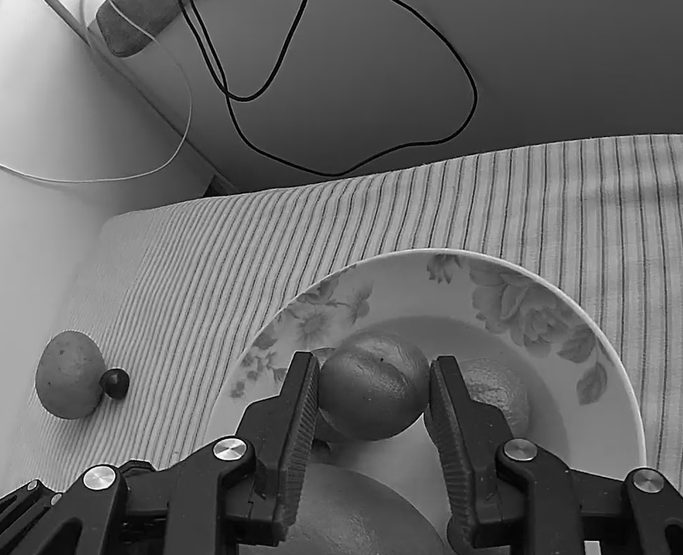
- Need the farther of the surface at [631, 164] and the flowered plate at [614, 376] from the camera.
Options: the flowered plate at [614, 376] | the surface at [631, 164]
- the surface at [631, 164]
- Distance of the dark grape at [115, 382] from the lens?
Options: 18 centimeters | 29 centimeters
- 29 centimeters
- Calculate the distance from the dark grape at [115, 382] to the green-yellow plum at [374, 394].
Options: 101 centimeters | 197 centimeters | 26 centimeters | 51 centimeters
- 26 centimeters
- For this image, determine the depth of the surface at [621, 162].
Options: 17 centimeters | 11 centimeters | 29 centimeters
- 17 centimeters
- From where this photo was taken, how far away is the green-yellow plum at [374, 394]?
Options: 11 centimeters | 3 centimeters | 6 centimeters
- 11 centimeters
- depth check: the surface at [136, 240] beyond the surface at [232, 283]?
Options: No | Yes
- Yes
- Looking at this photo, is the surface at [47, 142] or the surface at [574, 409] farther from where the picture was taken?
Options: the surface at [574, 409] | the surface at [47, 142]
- the surface at [47, 142]
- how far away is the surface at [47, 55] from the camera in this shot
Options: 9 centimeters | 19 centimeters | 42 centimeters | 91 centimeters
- 42 centimeters
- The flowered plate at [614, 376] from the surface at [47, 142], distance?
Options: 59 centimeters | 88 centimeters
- 59 centimeters
